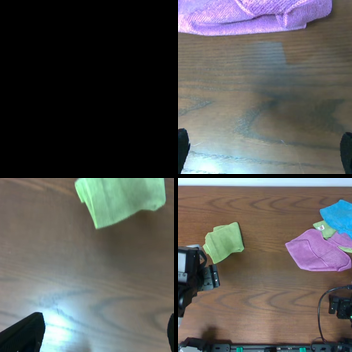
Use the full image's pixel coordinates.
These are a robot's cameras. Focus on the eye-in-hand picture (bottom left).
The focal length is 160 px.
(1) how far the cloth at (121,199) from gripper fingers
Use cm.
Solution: 26.7 centimetres
